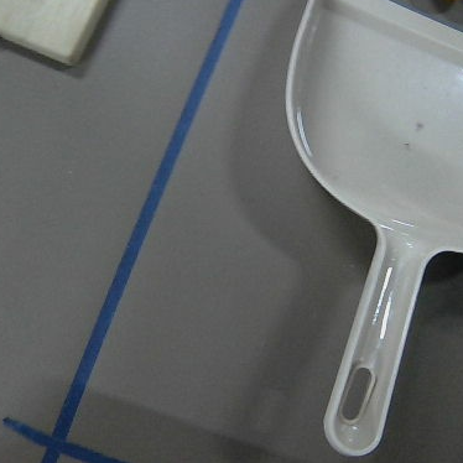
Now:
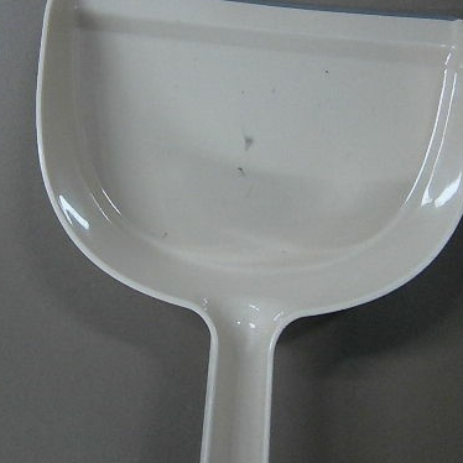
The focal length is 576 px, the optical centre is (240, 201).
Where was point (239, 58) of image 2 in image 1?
[430, 64]
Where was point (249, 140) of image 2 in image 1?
[420, 125]
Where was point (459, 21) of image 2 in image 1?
out of view
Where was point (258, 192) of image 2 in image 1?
[416, 166]
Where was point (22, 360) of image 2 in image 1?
[203, 237]
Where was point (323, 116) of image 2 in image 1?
out of view
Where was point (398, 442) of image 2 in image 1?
out of view
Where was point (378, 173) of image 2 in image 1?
out of view
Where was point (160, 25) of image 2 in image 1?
[378, 23]
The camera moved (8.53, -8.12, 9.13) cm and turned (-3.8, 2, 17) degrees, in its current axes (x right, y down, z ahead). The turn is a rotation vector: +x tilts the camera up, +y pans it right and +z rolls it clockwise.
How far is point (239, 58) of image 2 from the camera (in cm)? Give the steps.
Same point in image 1: (430, 64)
Lens distortion: small
With the camera's turn undone = (430, 64) rotated by (3.8, -2, -17) degrees = (358, -23)
Parallax in x = 358 - 239 = 119 px
Pixels from centre = 358 - 240 = 118 px
Depth = (focal length * move right - pixels from centre * move ahead) / parallax = (576 * 8.53 - 118 * 9.13) / 119 = (4913.28 - 1077.34) / 119 = 3835.94 / 119 = 32.2 cm
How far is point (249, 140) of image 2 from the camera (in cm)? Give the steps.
Same point in image 1: (420, 125)
Lens distortion: small
With the camera's turn undone = (420, 125) rotated by (3.8, -2, -17) degrees = (365, 40)
Parallax in x = 365 - 249 = 116 px
Pixels from centre = 365 - 240 = 125 px
Depth = (focal length * move right - pixels from centre * move ahead) / parallax = (576 * 8.53 - 125 * 9.13) / 116 = (4913.28 - 1141.25) / 116 = 3772.03 / 116 = 32.5 cm
